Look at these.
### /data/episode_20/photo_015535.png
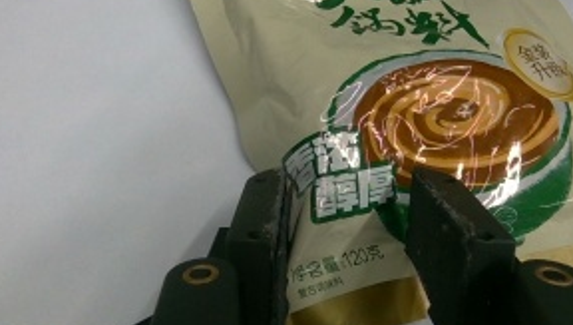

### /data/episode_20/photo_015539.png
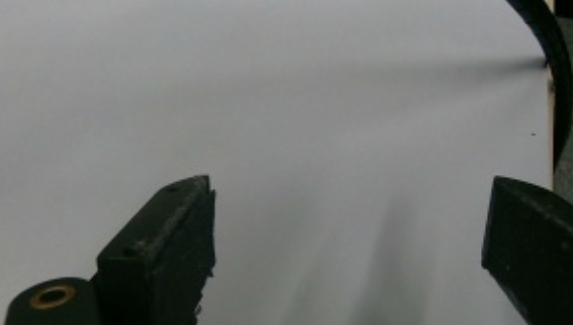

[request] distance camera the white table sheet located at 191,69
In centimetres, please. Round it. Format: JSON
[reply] {"result_cm": 23}
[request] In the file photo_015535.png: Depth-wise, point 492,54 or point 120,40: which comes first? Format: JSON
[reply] {"result": "point 492,54"}
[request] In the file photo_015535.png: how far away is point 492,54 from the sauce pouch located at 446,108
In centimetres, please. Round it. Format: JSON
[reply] {"result_cm": 3}
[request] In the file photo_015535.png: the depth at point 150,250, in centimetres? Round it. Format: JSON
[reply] {"result_cm": 12}
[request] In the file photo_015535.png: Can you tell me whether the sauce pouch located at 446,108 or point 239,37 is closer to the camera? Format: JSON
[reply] {"result": "sauce pouch located at 446,108"}
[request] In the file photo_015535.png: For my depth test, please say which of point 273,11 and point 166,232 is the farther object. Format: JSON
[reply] {"result": "point 273,11"}
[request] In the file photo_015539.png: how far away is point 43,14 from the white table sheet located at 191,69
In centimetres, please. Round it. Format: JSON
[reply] {"result_cm": 10}
